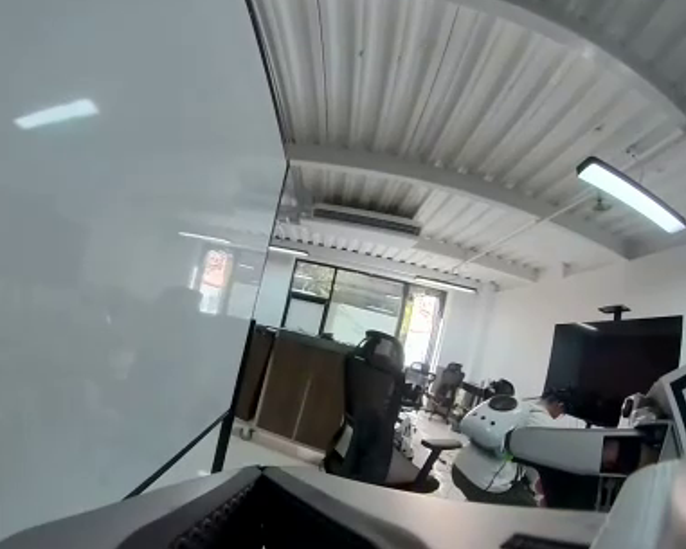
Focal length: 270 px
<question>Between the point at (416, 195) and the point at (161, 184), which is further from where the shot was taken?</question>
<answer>The point at (416, 195)</answer>
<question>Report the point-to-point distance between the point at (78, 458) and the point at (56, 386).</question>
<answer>4.2 inches</answer>
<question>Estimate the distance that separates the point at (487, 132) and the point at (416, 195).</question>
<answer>48.9 inches</answer>
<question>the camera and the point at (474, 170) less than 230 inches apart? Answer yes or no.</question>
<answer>Yes</answer>
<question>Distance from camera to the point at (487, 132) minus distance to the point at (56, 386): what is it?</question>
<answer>82.8 inches</answer>
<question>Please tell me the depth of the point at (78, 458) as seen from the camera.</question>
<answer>6.4 inches</answer>
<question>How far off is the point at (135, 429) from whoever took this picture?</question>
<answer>11.0 inches</answer>
